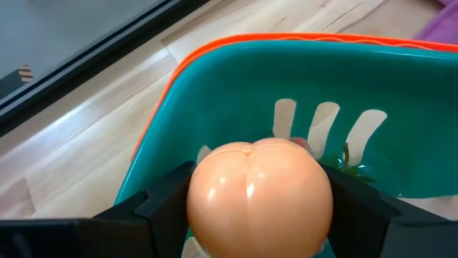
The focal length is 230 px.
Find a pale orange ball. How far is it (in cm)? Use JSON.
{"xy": [260, 196], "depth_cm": 6.9}
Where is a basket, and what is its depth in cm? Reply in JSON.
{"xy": [388, 77], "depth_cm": 10.6}
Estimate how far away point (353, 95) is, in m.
0.118
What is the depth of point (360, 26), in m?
0.221
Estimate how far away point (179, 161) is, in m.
0.110
